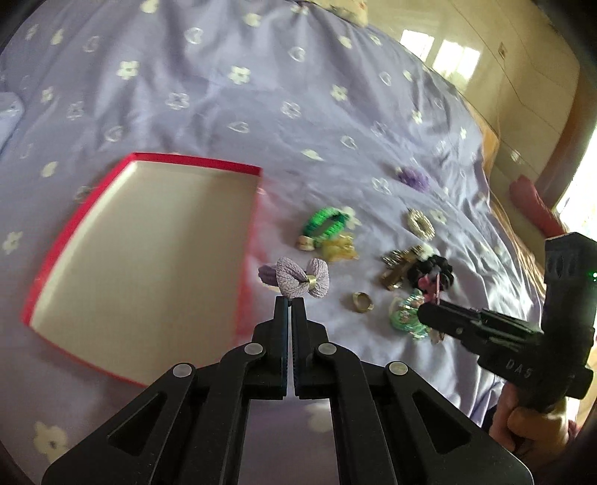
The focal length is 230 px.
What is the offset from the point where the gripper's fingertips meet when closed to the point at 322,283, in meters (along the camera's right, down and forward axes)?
(0.022, -0.011, 0.014)

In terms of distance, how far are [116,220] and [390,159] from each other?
1.853ft

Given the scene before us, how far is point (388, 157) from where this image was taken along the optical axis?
0.499 metres

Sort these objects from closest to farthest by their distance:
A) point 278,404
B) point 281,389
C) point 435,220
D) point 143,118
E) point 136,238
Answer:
point 281,389, point 278,404, point 136,238, point 143,118, point 435,220

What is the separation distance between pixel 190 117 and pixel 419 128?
593 millimetres

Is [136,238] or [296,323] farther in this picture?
[136,238]

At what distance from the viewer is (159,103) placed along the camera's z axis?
332 mm

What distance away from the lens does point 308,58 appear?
16.05 inches

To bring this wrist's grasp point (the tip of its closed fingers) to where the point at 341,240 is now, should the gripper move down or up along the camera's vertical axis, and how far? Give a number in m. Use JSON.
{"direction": "up", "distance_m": 0.040}

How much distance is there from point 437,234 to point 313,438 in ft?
1.233

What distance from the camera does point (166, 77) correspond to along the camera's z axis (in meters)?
0.316

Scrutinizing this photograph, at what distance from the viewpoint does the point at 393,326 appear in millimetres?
212

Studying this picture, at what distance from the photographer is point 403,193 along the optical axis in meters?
0.413

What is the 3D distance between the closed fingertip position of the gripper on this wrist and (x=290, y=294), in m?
0.008

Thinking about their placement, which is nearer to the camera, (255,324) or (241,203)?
(255,324)

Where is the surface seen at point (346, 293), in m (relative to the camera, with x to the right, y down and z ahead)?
(0.062, 0.051, 0.234)

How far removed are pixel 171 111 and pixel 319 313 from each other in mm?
431

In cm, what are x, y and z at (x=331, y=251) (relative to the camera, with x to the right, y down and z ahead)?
(5.0, 0.6, 25.8)

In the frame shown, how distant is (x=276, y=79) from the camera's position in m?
0.415

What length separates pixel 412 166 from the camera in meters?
0.534

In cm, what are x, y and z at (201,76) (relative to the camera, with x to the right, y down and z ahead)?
(-17.2, -33.6, 34.3)

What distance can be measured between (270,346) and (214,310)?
0.125 meters

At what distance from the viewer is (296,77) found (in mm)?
427

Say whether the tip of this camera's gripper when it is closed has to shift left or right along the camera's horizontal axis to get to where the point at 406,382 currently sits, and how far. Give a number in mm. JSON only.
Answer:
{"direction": "right", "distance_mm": 38}

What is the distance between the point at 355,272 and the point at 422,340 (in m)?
0.112

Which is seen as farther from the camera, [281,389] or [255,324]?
[255,324]

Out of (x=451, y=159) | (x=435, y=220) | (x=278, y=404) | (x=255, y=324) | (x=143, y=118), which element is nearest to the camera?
(x=278, y=404)
